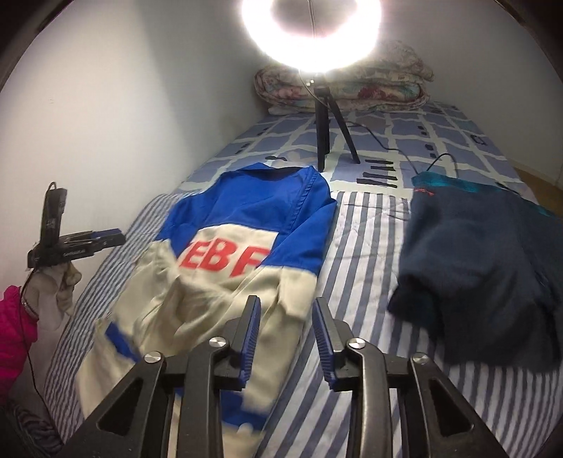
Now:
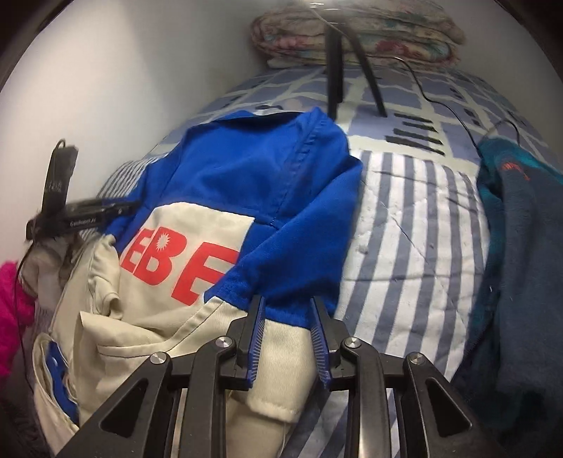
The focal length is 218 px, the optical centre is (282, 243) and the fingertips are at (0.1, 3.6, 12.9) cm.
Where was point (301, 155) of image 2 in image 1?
[302, 198]
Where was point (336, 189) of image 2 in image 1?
[320, 214]
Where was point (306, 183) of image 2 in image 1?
[305, 212]
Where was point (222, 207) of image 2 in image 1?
[259, 226]
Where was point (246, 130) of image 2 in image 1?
[264, 177]
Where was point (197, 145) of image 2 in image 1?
[229, 186]
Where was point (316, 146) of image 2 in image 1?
[311, 192]
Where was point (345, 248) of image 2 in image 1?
[327, 246]
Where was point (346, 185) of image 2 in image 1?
[327, 212]
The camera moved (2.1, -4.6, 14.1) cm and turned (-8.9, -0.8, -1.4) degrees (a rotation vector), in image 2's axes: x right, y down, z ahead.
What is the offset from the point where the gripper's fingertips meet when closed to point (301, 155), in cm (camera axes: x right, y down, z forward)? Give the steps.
Match in image 1: (302, 198)
Lens distortion: small
Without the rotation = (302, 198) rotated by (8.9, 0.8, 1.4) degrees = (308, 162)
Disparity in x = 308 - 301 = 7 px, too small to triangulate
Depth by eye ~ 18.7 cm
Right of the camera ~ 1.7 cm
Down from the camera ~ -8.0 cm
From the fingertips = (right, down, depth) - fingertips = (1.7, -8.0, 18.7) - (0.1, 3.6, 12.9) = (1.6, -11.6, 5.8) cm
Between the fingers? no
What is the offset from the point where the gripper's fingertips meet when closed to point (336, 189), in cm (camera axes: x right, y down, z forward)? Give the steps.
Match in image 1: (320, 214)
Lens distortion: small
Without the rotation = (320, 214) rotated by (8.9, 0.8, 1.4) degrees = (326, 179)
Disparity in x = 326 - 336 = -10 px
Pixels from centre = 326 - 282 = 44 px
Depth = (focal length * move right - pixels from centre * move ahead) / disparity = (218 * 2.1 - 44 * 14.1) / (-10) = (457.8 - 620.4) / (-10) = -162.6 / (-10) = 16.3 cm
Right of the camera ~ 4.2 cm
Down from the camera ~ -4.2 cm
From the fingertips = (right, down, depth) - fingertips = (4.2, -4.2, 16.3) - (0.1, 3.6, 12.9) = (4.1, -7.8, 3.4) cm
Between the fingers? no
